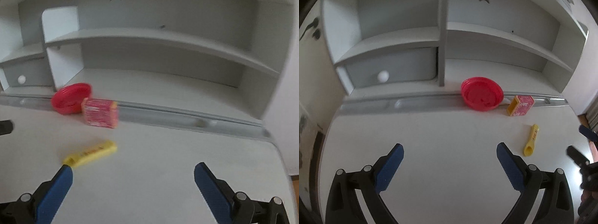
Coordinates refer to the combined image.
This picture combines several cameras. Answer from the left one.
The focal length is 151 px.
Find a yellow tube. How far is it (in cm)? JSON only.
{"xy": [91, 153], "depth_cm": 19.2}
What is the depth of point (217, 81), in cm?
39.0
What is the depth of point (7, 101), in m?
0.301
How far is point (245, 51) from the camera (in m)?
0.270
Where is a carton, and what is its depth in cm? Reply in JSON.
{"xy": [101, 112], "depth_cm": 22.1}
